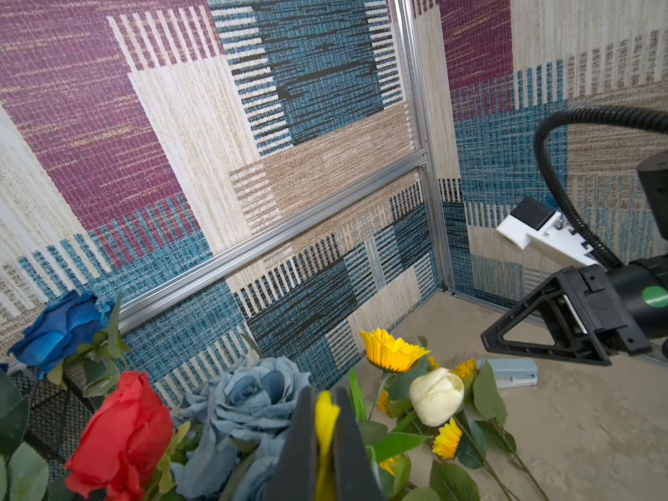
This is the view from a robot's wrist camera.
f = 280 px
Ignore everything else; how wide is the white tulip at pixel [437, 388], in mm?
around 44mm
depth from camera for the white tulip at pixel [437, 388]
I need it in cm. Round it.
around 22cm
